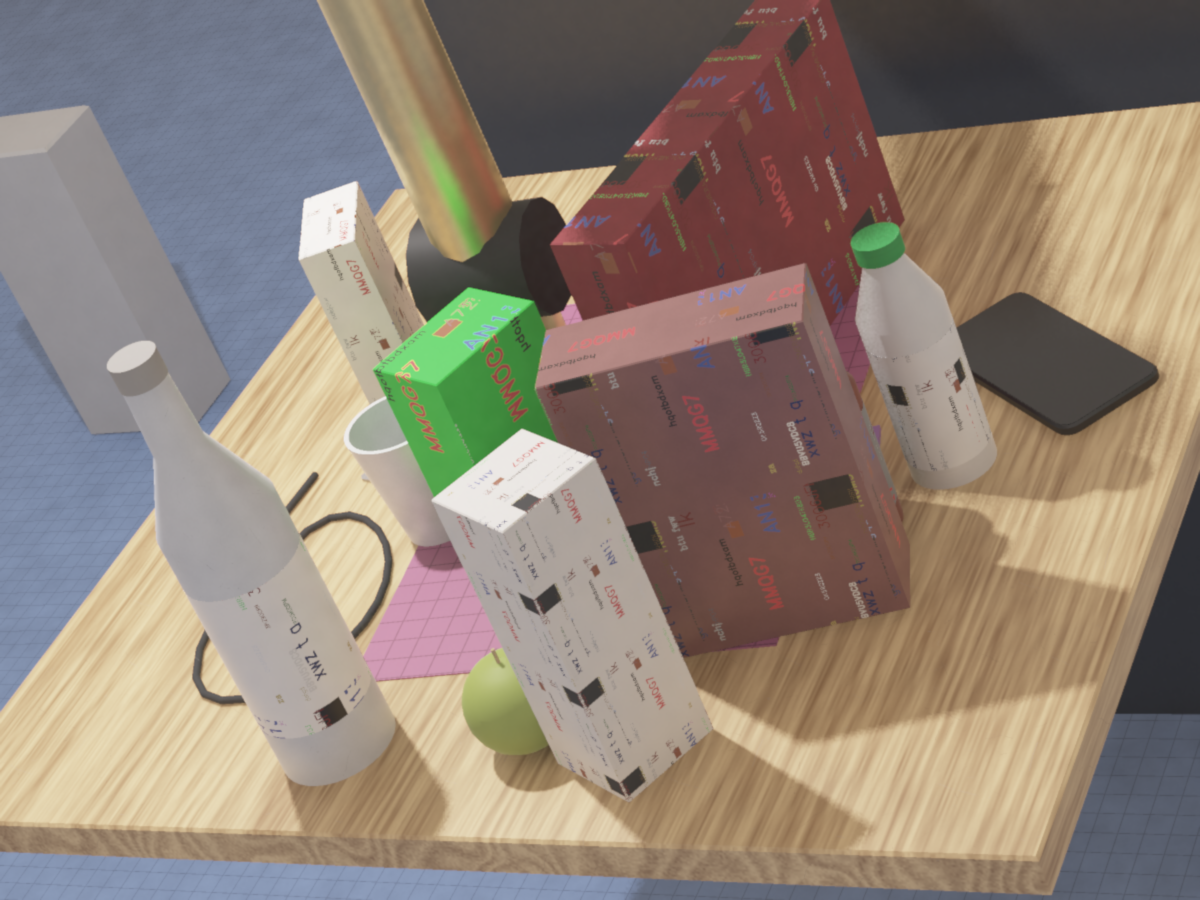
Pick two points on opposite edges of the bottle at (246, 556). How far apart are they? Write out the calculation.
Real span ≈ 7.5 cm
Edge pixels: (183, 590), (297, 530)
Span in pixels = √((297 − 183)² + (590 − 530)²) = 129 px
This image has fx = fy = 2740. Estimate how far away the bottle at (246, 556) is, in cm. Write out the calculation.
Depth = focal length × real span ÷ span in pixels = 2740 × 7.5 ÷ 129 = 159.3 cm
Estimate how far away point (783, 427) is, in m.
1.545
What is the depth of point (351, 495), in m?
1.941
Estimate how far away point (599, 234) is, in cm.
171.0
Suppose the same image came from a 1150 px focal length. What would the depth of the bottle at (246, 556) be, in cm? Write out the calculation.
Depth = focal length × real span ÷ span in pixels = 1150 × 7.5 ÷ 129 = 66.9 cm
